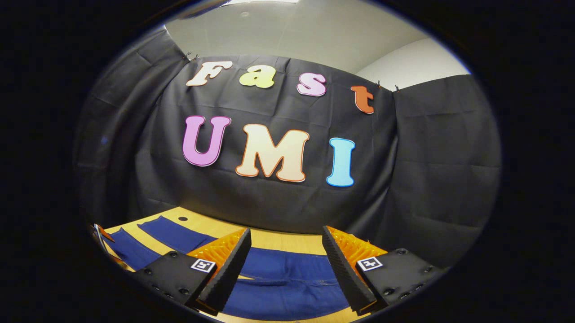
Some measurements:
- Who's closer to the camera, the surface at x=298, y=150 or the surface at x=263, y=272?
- The surface at x=263, y=272.
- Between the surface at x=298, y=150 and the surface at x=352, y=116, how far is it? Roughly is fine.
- 457 millimetres.
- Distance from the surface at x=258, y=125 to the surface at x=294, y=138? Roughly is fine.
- 202 millimetres.
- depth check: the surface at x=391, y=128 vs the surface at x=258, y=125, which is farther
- The surface at x=391, y=128.
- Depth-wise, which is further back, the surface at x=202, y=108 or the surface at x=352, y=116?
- The surface at x=352, y=116.
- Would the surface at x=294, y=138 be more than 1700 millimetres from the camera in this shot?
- No.
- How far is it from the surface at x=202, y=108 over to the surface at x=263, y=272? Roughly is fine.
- 945 millimetres.
